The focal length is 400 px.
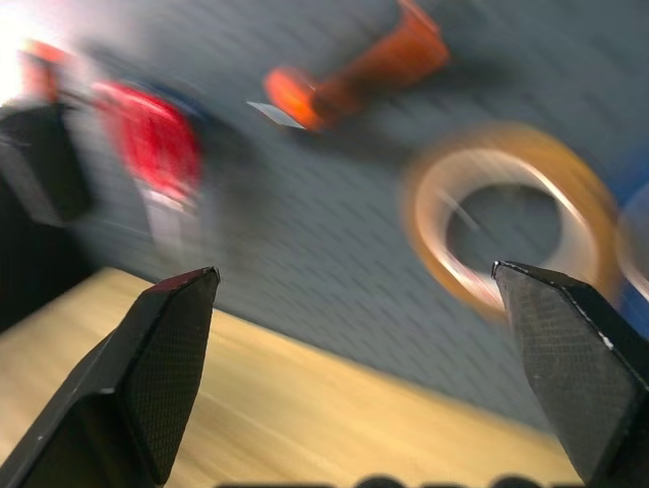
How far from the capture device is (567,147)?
186mm

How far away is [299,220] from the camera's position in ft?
1.04

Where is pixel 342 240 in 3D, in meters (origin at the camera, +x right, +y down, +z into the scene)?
(0.013, -0.002, 0.304)

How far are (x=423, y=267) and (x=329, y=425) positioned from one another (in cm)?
16.8

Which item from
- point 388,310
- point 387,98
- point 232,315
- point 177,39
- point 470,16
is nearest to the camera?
point 470,16

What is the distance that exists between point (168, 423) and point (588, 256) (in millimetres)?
206

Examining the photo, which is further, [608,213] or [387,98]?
[387,98]

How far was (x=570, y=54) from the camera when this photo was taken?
169 millimetres

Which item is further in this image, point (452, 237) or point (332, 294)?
point (332, 294)

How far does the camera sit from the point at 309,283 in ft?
1.17

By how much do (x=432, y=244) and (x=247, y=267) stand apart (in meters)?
0.21

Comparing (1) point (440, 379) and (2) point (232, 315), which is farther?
(2) point (232, 315)

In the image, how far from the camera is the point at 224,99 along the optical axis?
285 mm

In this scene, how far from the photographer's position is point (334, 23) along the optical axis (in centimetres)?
21.2

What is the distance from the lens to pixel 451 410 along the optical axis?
338 millimetres

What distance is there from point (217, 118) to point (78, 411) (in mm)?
273

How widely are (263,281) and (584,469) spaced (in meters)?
0.34

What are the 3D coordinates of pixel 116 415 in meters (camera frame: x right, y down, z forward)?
(-0.032, 0.026, 0.061)

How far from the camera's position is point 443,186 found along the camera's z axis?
0.23 metres

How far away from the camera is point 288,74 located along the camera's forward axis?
0.24 metres

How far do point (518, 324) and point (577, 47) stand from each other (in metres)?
0.14

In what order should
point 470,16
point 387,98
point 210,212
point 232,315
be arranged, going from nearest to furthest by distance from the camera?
point 470,16
point 387,98
point 210,212
point 232,315

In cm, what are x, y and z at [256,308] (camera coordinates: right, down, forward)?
(-7.3, 6.9, 43.1)
